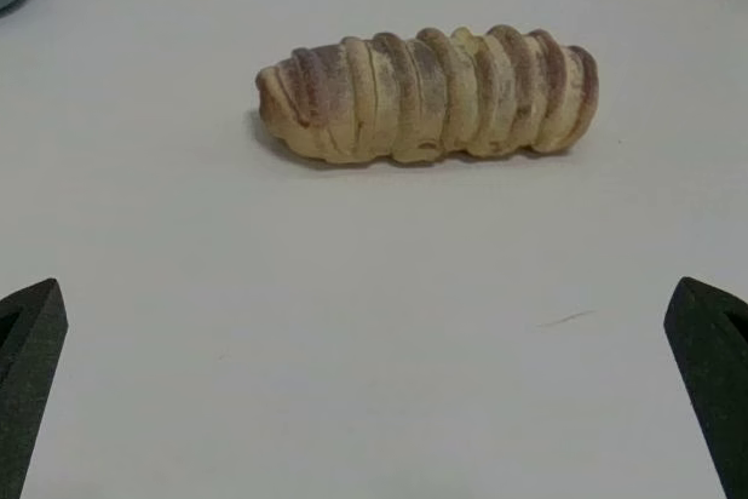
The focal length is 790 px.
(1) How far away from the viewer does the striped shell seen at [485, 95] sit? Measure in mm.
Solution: 329 mm
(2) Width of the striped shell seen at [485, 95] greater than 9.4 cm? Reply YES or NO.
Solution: NO
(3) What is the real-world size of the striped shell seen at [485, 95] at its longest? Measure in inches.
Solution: 5.7 in
